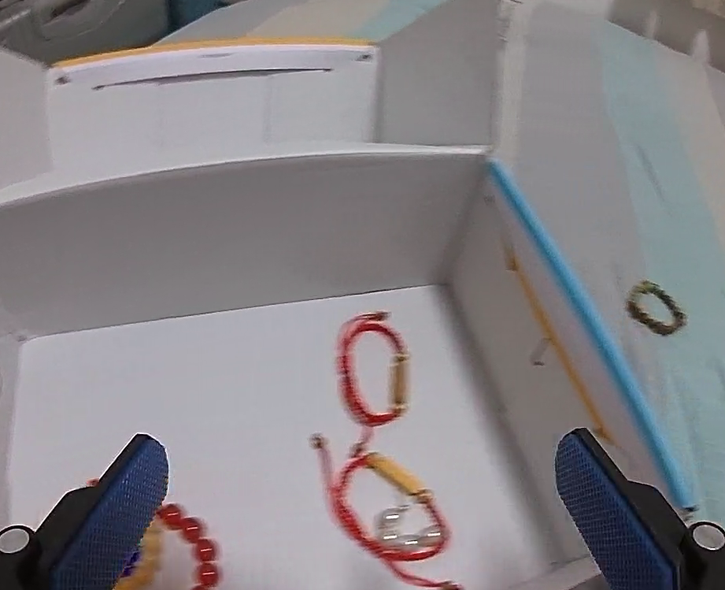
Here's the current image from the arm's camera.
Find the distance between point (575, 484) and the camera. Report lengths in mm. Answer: 98 millimetres
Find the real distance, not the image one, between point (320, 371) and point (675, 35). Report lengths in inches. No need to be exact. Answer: 49 inches
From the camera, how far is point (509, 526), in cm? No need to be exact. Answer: 25 centimetres
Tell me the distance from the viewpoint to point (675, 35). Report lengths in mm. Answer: 912 millimetres
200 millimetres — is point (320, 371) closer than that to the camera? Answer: No
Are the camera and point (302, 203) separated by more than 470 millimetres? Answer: No
